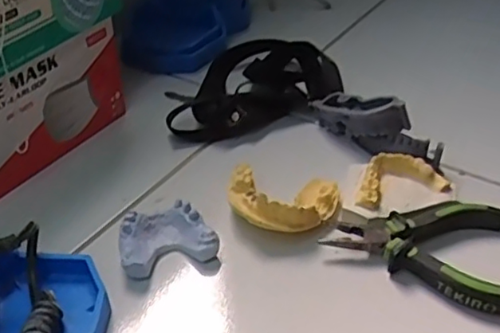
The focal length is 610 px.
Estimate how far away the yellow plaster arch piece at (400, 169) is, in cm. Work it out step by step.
Edges: (354, 204), (448, 180)
Real span ≈ 6.4 cm
Span in the image = √((448 - 354)² + (204 - 180)²) = 97 px
Depth = focal length × real span / span in the image = 610 × 6.4 / 97 = 40.2 cm
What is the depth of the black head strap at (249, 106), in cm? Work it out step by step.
Edges: (167, 126), (325, 53)
Real span ≈ 14.7 cm
Span in the image = √((325 - 167)² + (126 - 53)²) = 174 px
Depth = focal length × real span / span in the image = 610 × 14.7 / 174 = 51.5 cm
